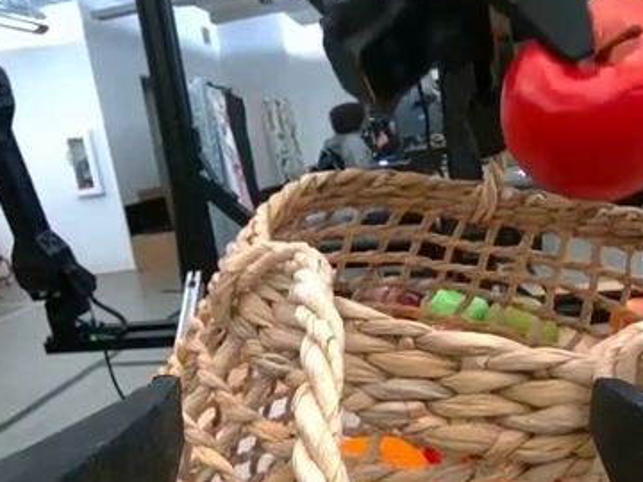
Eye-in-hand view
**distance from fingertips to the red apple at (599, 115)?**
I'd put it at 176 millimeters.

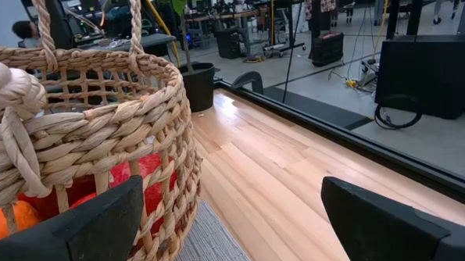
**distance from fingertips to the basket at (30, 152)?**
I'd put it at 90 millimeters.

